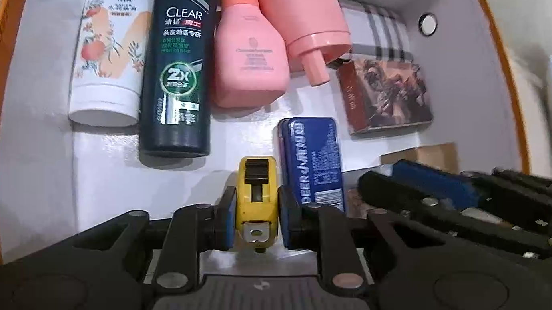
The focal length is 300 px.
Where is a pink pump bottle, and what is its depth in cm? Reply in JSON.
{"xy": [250, 47], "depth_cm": 16.6}
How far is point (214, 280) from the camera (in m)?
0.061
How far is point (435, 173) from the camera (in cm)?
14.0
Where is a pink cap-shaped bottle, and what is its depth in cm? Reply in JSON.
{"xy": [300, 15], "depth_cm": 17.9}
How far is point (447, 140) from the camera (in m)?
0.235
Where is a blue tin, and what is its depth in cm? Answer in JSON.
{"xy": [312, 167], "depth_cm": 19.7}
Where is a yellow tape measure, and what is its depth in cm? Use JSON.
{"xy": [258, 195], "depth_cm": 13.4}
